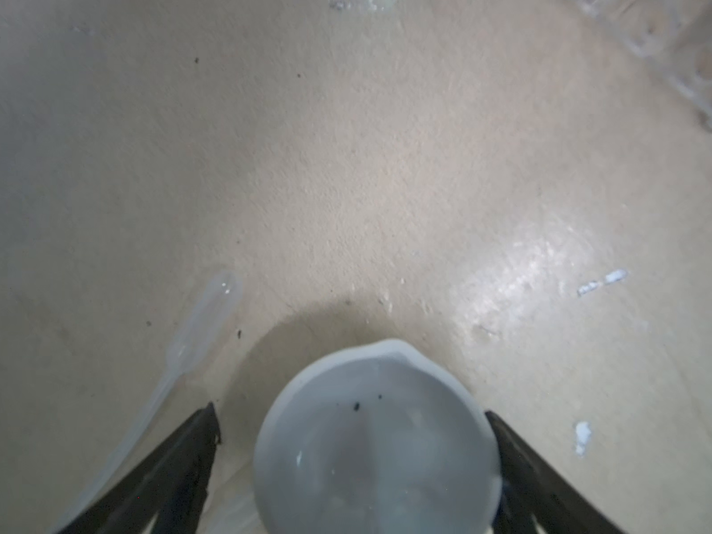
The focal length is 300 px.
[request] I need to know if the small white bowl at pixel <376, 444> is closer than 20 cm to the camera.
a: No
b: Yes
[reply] b
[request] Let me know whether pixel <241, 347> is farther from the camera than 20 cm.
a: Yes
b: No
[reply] b
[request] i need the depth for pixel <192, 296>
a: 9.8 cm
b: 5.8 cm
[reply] a
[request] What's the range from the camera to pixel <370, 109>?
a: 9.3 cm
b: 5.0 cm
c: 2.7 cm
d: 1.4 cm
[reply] a
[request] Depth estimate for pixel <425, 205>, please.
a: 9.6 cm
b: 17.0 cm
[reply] a
